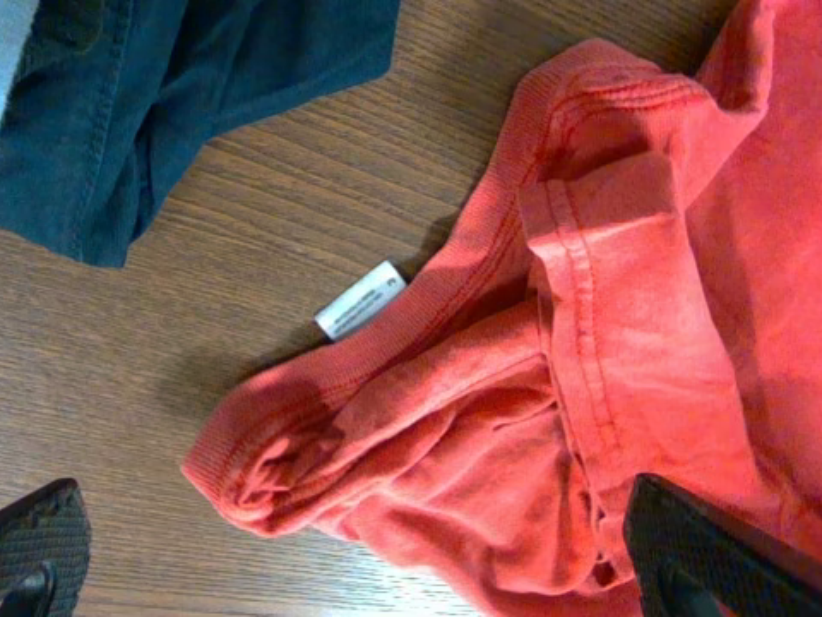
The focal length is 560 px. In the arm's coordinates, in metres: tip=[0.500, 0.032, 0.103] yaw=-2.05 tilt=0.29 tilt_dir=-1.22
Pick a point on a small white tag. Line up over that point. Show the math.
Small white tag: pixel (343, 317)
Going straight down, the gripper lands at: (301, 331)
Gap right in the image ≈ 0.016 m
Gap up in the image ≈ 0.005 m
Image right, in the arm's axes = (cos(yaw), sin(yaw)) = (cos(-2.05), sin(-2.05)) = (-0.461, -0.887)
Image up, in the arm's axes = (-sin(yaw), cos(yaw)) = (0.887, -0.461)
Move = gap right × image right + gap up × image up = 0.016 × (-0.461, -0.887) + 0.005 × (0.887, -0.461) = (-0.003, -0.016) m
New position = tip + move = (0.500, 0.032) + (-0.003, -0.016) = (0.497, 0.016) m
Length of the move = √((-0.003)² + (-0.016)²) = 0.016 m
Lined up before the move (within 0.02 m)? 0.016 < 0.02, so yes
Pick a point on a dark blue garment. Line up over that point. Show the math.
Dark blue garment: pixel (194, 67)
Going straight down, the gripper lands at: (301, 331)
Gap right in the image ≈ -0.029 m
Gap up in the image ≈ 0.082 m
Image right, in the arm's axes = (cos(yaw), sin(yaw)) = (cos(-2.05), sin(-2.05)) = (-0.461, -0.887)
Image up, in the arm's axes = (-sin(yaw), cos(yaw)) = (0.887, -0.461)
Move = gap right × image right + gap up × image up = -0.029 × (-0.461, -0.887) + 0.082 × (0.887, -0.461) = (0.086, -0.012) m
New position = tip + move = (0.500, 0.032) + (0.086, -0.012) = (0.586, 0.020) m
Length of the move = √(0.086² + (-0.012)²) = 0.087 m
Lined up before the move (within 0.02 m)? 0.087 ≥ 0.02, so no
